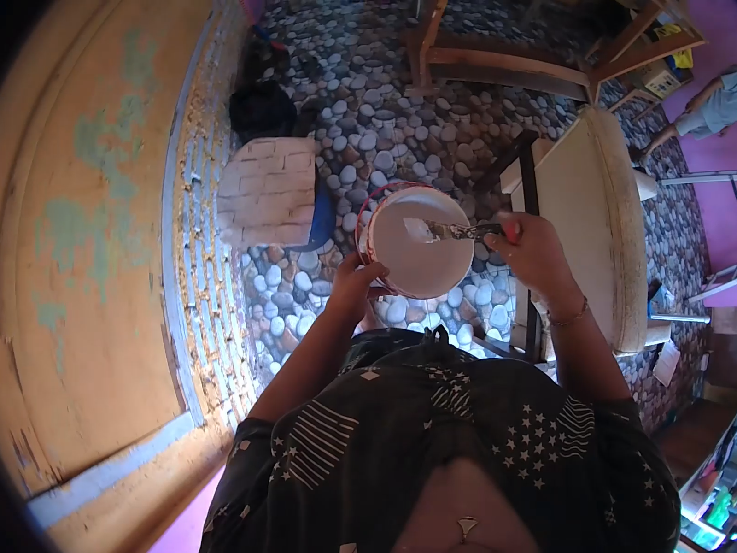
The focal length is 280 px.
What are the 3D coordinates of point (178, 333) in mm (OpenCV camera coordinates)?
(-529, 159, 645)

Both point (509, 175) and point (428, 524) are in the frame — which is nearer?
point (428, 524)

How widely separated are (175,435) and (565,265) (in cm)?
84.4

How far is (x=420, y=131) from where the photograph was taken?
1178mm

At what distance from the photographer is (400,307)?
117.3 centimetres

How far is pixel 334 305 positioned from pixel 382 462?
240mm

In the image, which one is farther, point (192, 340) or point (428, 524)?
point (192, 340)

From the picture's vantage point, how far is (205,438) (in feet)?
2.034

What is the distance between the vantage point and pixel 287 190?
0.718 metres

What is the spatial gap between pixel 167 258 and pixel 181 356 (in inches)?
10.65

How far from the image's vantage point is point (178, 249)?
720 mm

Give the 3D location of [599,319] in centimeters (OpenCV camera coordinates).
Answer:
(43.5, 8.6, 40.1)

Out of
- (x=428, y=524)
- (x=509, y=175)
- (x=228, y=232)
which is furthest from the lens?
(x=509, y=175)

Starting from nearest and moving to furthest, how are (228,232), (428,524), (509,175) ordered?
1. (428,524)
2. (228,232)
3. (509,175)

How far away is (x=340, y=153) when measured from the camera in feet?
3.845

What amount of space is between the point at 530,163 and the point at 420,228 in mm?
509

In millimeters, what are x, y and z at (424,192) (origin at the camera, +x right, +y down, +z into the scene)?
(90, -137, 440)

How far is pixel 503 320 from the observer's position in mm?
1148

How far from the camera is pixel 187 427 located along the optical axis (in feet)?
1.829

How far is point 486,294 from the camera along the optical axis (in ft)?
3.812

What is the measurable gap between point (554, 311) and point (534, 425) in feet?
0.447

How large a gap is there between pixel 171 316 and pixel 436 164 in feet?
3.828

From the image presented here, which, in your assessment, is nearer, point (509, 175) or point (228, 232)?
point (228, 232)
